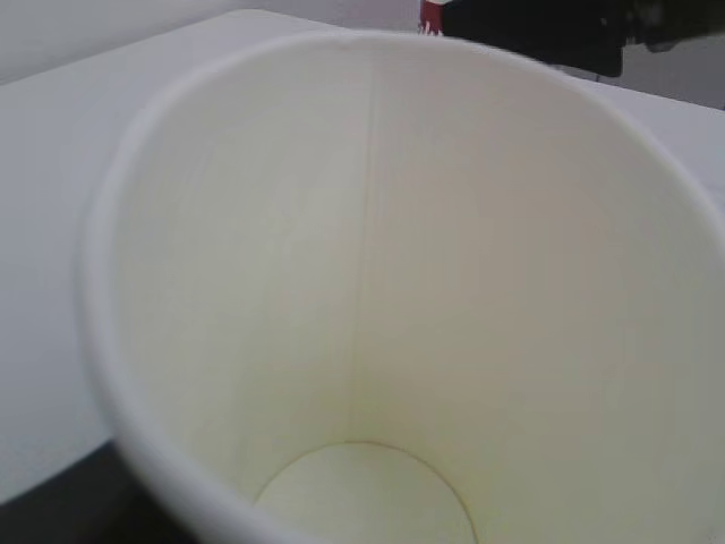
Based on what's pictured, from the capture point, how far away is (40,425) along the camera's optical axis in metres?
0.180

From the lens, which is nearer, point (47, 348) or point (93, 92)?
point (47, 348)

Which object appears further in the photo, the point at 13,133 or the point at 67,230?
the point at 13,133

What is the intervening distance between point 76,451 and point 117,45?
409 mm

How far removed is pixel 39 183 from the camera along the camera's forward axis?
11.51 inches

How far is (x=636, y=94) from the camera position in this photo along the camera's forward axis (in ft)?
1.600

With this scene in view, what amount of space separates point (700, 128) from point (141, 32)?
0.475m

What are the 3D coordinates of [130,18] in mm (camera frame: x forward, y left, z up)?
(488, 201, 204)

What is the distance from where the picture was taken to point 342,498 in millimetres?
161

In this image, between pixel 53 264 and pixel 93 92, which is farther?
pixel 93 92

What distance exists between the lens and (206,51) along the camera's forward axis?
480mm

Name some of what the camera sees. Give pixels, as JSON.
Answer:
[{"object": "cup", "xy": [374, 296]}]

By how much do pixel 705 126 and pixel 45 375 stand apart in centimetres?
47.1

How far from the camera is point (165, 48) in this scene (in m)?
0.478

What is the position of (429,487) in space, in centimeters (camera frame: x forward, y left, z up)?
(16.5, -2.0, -6.9)

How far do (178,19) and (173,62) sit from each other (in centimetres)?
11.9

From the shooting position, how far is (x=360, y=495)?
16.2 centimetres

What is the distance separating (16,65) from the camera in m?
0.410
